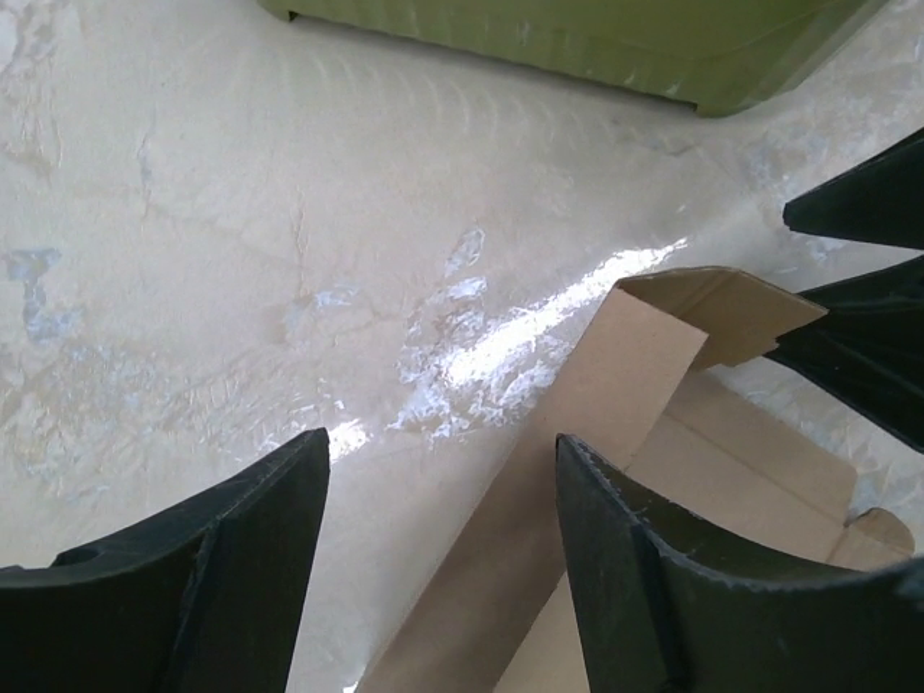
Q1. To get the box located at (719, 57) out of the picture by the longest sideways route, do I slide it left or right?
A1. left

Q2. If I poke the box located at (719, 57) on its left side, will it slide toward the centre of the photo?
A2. no

